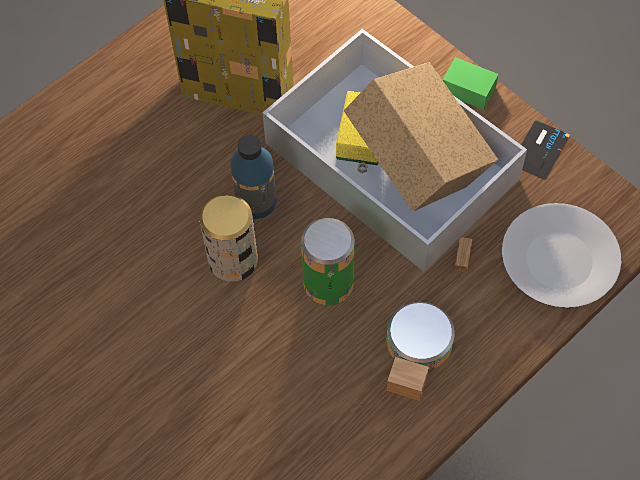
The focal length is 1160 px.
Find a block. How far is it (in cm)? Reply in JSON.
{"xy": [407, 378], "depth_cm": 143.6}
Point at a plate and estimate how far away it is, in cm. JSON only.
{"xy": [561, 255], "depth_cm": 154.9}
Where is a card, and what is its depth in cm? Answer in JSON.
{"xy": [542, 148], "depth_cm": 163.6}
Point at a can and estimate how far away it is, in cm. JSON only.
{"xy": [229, 237], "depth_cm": 143.7}
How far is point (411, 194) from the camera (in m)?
1.509
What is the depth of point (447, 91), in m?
1.569
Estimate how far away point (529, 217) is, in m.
1.562
